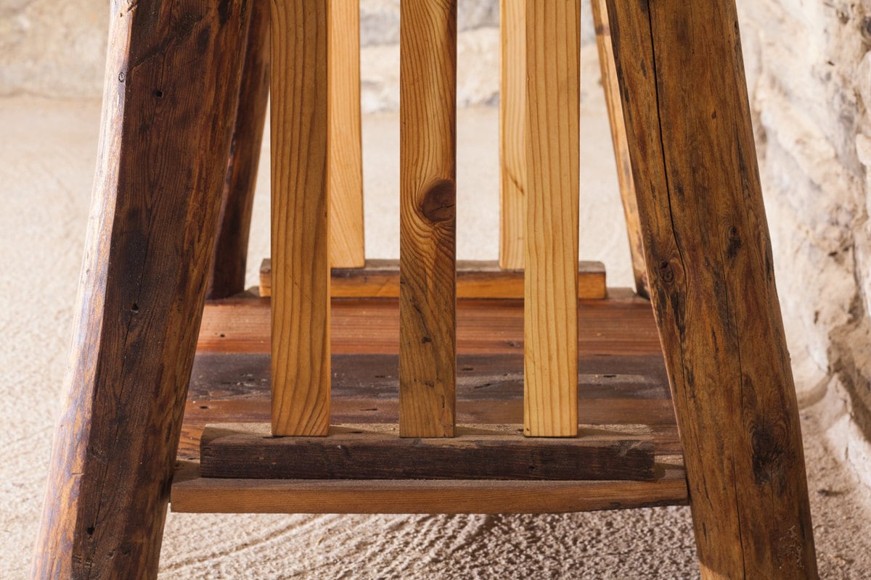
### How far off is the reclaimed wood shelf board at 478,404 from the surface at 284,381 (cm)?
~24.2 cm

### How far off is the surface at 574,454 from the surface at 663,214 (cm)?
~18.1 cm

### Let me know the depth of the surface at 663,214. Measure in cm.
~101.5 cm

